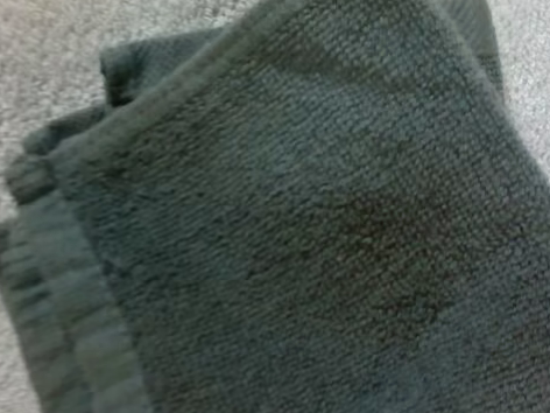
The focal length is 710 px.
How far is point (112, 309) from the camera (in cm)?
18.7
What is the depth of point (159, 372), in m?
0.186
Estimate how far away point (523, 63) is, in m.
0.229
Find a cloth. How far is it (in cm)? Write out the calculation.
Pixel: (316, 246)
Edges: (154, 411), (548, 188)
Apparent size = √((548 − 154)² + (411 − 188)²) = 453 px
True size ≈ 11.7 cm
Depth = focal length × true size / apparent size = 710 × 11.7 / 453 = 18.3 cm
